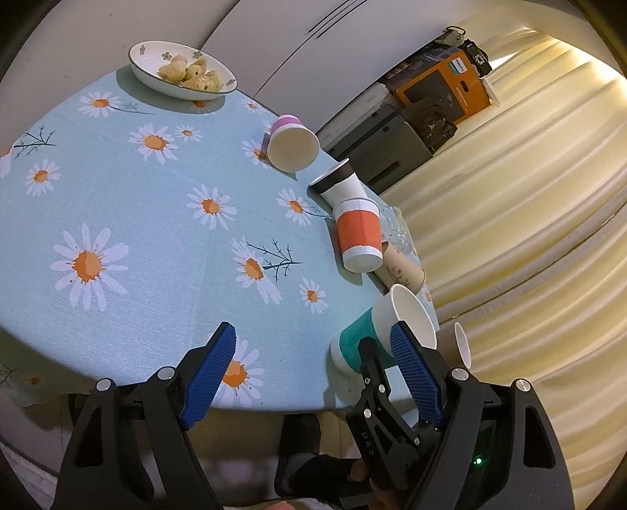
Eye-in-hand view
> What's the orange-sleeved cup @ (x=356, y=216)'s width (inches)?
2
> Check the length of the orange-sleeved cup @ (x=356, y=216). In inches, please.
4
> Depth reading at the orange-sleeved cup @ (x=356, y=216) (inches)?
13
